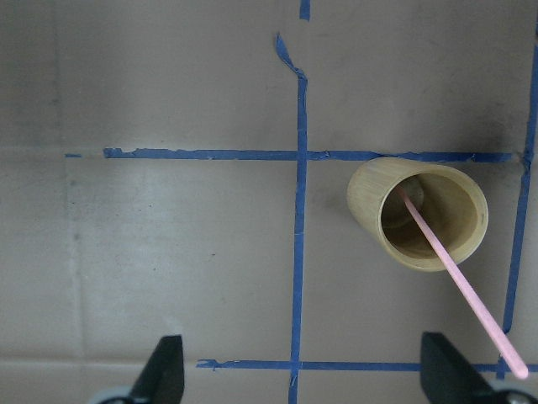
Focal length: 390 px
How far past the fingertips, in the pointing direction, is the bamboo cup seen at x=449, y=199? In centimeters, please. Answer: 18.8
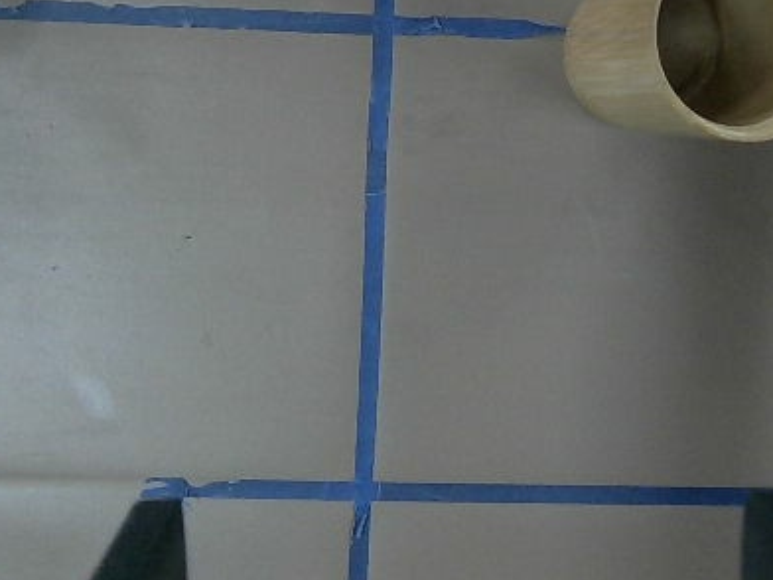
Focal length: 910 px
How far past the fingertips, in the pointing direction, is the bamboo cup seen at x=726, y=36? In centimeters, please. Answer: 29.4
